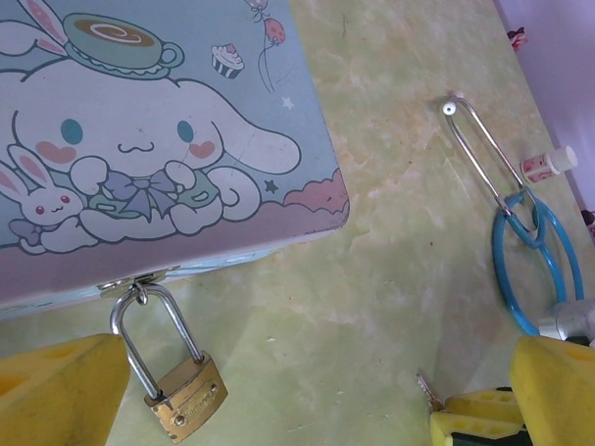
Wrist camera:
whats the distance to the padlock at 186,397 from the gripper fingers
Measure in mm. 96
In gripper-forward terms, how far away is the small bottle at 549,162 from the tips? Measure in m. 0.340
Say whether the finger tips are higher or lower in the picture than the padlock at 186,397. Higher.
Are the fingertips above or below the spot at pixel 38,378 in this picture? Above.
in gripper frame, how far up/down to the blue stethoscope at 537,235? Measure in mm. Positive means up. -150
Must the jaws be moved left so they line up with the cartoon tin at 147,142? Yes.
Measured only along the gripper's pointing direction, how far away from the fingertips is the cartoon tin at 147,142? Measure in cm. 5.2
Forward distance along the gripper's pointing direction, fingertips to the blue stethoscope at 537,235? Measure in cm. 27.9
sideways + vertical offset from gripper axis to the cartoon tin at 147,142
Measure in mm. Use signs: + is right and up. (-57, 30)
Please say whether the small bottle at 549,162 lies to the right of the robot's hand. Yes.
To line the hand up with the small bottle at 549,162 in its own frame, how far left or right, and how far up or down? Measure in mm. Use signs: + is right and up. (259, -91)
